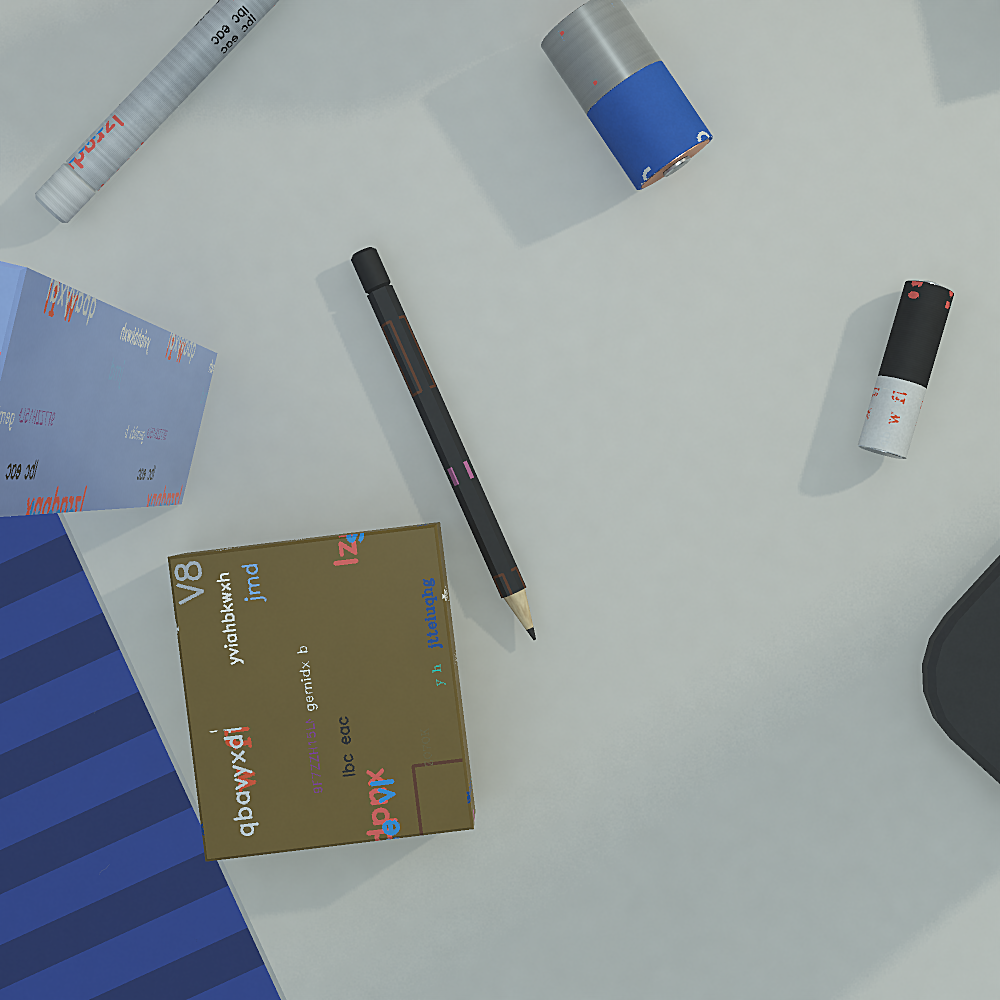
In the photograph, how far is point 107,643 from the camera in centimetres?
112.4

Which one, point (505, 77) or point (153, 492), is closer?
point (153, 492)

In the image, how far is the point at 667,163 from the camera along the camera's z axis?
18.04 inches

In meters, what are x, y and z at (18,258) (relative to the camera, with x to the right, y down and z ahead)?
(-0.142, -0.071, 0.484)

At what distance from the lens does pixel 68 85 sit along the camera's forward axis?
19.03 inches

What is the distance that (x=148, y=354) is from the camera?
39.7cm

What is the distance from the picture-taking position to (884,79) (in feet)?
1.584

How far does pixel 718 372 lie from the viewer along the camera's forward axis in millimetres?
484

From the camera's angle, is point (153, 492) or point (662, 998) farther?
point (662, 998)

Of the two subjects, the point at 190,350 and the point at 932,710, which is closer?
the point at 190,350

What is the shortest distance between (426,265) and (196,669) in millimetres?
134

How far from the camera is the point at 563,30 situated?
0.459 metres

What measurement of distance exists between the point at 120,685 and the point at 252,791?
2.276 feet

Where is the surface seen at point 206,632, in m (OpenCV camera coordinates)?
(-0.082, 0.037, 0.458)

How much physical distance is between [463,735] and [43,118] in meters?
0.218

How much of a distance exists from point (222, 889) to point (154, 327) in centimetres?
79.8

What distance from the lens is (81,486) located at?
1.194 feet
